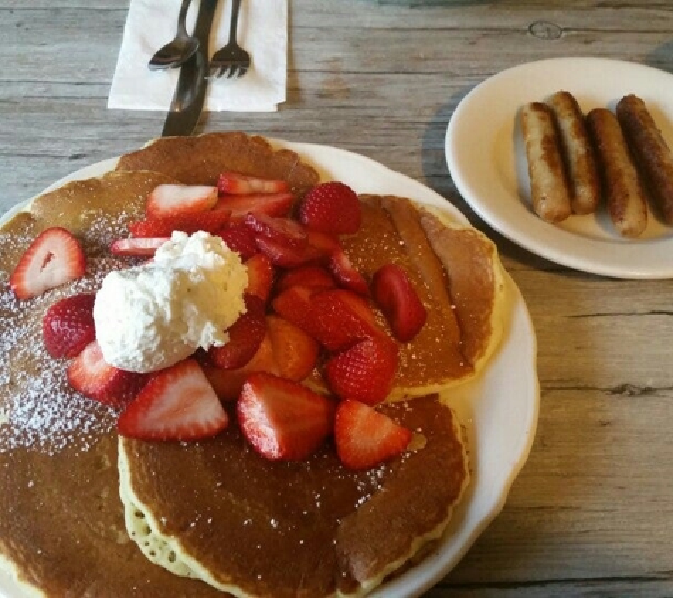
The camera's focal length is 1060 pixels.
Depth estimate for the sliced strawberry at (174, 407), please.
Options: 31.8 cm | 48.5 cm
48.5 cm
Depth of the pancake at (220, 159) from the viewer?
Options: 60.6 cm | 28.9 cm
60.6 cm
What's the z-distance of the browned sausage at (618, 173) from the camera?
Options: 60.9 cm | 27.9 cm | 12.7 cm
60.9 cm
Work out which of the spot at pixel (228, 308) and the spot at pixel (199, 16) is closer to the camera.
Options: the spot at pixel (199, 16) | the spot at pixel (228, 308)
the spot at pixel (228, 308)
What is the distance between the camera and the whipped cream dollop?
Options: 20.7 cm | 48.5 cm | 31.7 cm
48.5 cm
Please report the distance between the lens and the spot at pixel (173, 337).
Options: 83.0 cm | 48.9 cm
48.9 cm
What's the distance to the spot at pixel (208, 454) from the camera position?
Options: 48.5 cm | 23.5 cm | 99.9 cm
48.5 cm
